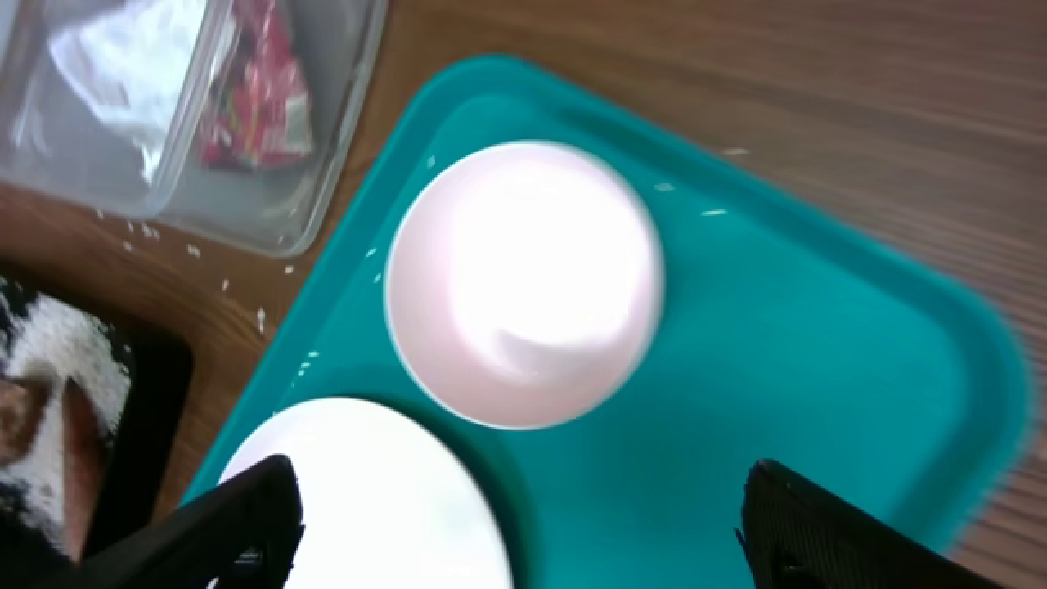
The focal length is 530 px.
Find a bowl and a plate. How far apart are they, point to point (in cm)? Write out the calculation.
Bowl: pixel (524, 280), depth ≈ 26.1 cm
Plate: pixel (377, 490), depth ≈ 27.7 cm
Offset across the image ≈ 13.4 cm
Depth offset = 27.7 - 26.1 = 1.6 cm
Distance = √(offset across the image² + depth offset²) = √(13.4² + 1.6²) = 13.5 cm
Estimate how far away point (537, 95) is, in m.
0.272
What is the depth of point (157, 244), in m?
0.362
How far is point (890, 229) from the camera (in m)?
0.224
